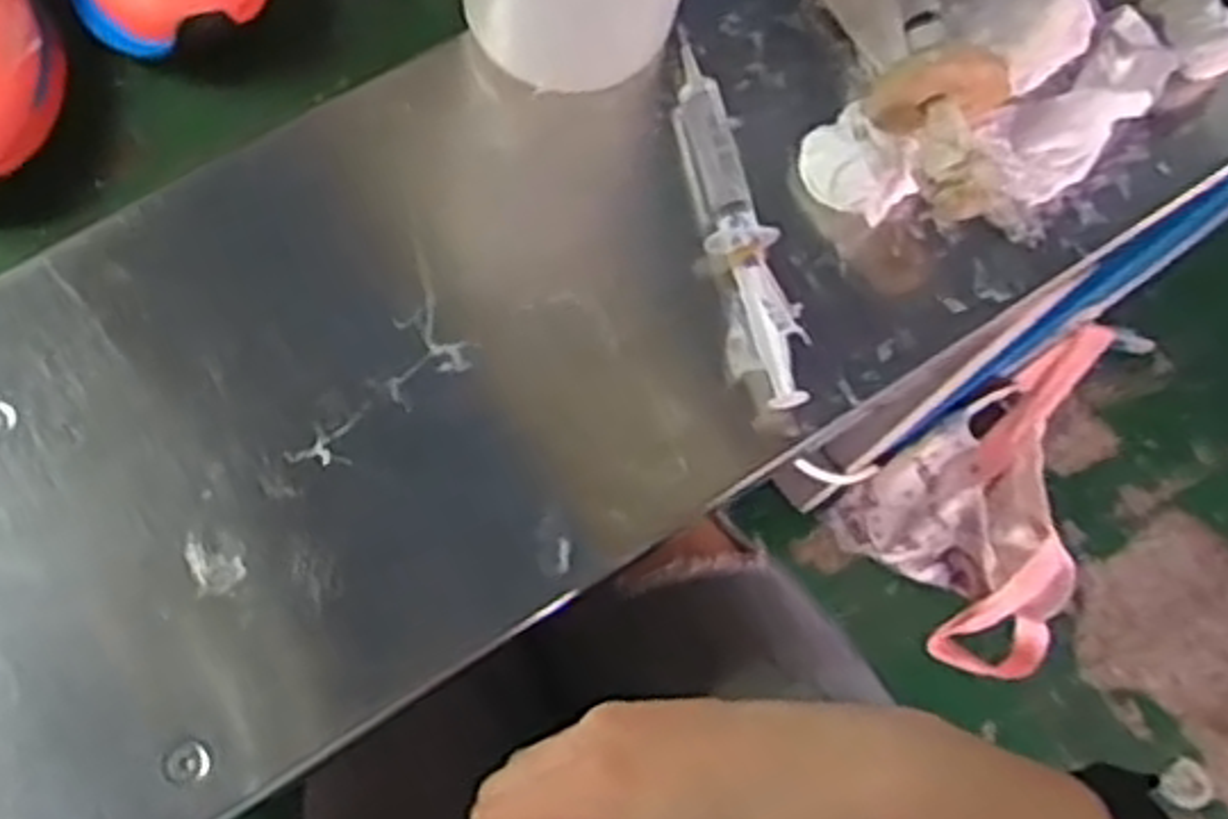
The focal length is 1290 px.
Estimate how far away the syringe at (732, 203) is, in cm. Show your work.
Endpoints: (684, 29), (773, 411)
True span ~ 16.5 cm
Span in the image = sqrt((773 - 684)**2 + (411 - 29)**2) = 392 px
Distance = focal length * true span / span in the image = 1290 * 16.5 / 392 = 54.3 cm
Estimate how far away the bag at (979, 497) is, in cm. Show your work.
Endpoints: (835, 531), (1108, 326)
True span ~ 27.7 cm
Span in the image = sqrt((1108 - 835)**2 + (531 - 326)**2) = 341 px
Distance = focal length * true span / span in the image = 1290 * 27.7 / 341 = 104.8 cm
